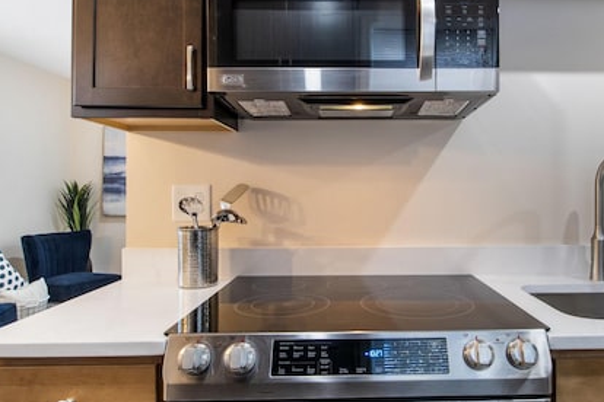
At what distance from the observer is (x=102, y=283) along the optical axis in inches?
177

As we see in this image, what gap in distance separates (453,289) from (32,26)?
3.94 metres

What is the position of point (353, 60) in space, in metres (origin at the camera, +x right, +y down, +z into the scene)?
(0.14, -0.38, 1.21)

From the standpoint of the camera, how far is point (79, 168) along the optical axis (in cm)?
568

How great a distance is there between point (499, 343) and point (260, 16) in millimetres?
1017

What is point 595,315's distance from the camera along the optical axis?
1.42 m

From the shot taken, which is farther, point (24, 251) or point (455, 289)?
point (24, 251)

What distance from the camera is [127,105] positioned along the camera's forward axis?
1354mm

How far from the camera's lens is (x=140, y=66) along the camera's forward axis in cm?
134

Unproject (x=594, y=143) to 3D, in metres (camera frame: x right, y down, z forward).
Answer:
(1.08, -0.21, 1.55)

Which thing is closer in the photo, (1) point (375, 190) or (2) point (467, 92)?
(2) point (467, 92)

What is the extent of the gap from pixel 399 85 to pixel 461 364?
2.33 feet

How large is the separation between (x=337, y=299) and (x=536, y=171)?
89 centimetres

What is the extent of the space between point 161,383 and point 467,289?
0.88m

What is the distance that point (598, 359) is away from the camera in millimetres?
957

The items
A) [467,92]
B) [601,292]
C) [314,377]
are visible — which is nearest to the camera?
[314,377]

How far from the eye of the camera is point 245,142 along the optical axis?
5.52 feet

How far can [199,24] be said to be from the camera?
1.32 meters

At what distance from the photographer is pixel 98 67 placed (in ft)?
4.44

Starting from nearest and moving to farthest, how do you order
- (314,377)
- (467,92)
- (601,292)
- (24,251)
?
(314,377), (467,92), (601,292), (24,251)

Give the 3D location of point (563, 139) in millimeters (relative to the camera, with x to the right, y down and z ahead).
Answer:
(968, -229, 1565)

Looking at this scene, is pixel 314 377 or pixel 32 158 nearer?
pixel 314 377

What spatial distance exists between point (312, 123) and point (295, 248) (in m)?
0.46
